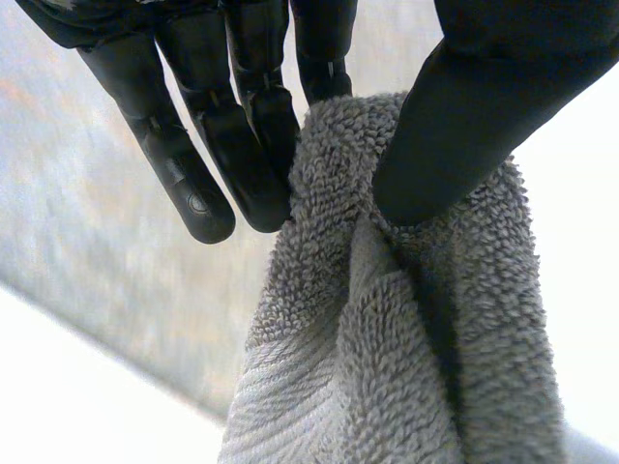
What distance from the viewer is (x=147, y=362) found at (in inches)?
21.64

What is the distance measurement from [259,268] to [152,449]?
10.37 inches

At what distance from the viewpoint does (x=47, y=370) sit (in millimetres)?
437

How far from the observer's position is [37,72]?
491mm

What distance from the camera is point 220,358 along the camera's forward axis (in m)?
0.579

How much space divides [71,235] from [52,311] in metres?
0.107

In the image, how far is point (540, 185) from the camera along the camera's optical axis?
0.416 meters

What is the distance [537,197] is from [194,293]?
46.1cm

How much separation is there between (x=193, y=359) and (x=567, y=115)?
60.3 centimetres

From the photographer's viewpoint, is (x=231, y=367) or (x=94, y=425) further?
(x=231, y=367)

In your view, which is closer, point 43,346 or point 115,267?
point 43,346

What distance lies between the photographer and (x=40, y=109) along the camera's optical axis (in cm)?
49.7

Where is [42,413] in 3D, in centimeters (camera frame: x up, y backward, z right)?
(-18.7, -39.4, -28.1)

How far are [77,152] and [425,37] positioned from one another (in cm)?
52.9

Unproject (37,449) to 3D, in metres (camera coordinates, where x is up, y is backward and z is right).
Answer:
(-0.208, -0.364, -0.264)

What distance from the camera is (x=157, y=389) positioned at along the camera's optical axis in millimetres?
517

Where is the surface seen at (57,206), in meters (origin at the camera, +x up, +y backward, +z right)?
(0.040, -0.515, -0.346)

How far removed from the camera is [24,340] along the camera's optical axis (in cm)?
45.2

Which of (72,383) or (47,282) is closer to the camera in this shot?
(72,383)

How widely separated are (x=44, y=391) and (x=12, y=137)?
1.073 feet

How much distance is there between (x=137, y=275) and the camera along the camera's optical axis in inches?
21.40
